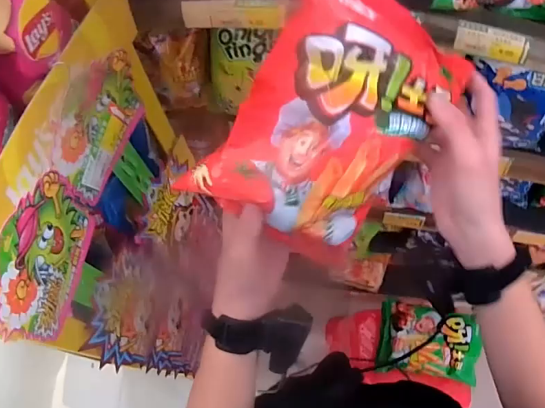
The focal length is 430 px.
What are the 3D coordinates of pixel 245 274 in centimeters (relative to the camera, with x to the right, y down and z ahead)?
(-2.3, 6.0, 36.0)

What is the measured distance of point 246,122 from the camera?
1.057 ft

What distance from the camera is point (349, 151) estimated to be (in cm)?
28.6

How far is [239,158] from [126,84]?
20.2 centimetres

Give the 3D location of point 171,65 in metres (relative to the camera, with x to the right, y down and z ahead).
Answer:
(-0.154, -0.208, 0.600)

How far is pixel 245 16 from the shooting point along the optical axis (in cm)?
43.6

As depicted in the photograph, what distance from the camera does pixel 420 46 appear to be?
0.29 metres

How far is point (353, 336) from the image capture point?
1010 millimetres

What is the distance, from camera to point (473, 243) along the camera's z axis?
0.30 metres

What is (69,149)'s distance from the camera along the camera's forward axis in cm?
36.4

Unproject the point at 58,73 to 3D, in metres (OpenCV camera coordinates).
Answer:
(-0.183, -0.113, 0.316)

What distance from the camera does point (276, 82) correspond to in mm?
308

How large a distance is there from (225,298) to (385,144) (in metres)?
0.20

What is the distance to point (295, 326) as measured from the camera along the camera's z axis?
388 mm
